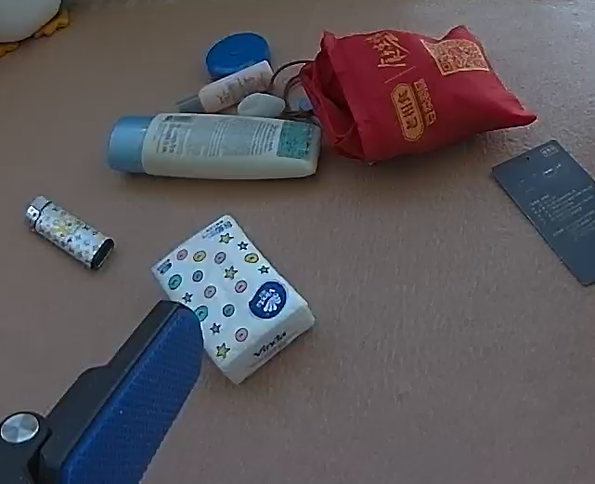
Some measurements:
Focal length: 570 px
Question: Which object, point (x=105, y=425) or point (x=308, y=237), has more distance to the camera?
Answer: point (x=308, y=237)

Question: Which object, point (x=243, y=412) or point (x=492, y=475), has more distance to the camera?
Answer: point (x=243, y=412)

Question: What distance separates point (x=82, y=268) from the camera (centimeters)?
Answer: 35 cm

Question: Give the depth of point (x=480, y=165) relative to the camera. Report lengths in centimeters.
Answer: 33 cm

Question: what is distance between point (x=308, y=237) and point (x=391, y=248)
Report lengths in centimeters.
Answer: 5 cm

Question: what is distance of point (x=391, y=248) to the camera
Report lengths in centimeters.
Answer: 31 cm

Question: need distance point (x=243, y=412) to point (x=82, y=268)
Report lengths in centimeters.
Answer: 15 cm

